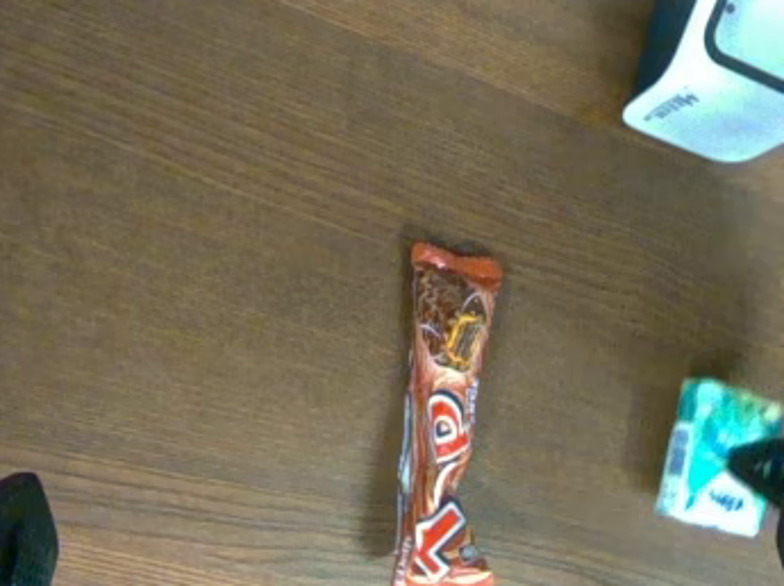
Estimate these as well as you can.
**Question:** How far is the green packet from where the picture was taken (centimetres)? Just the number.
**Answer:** 41.0

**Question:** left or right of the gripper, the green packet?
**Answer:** right

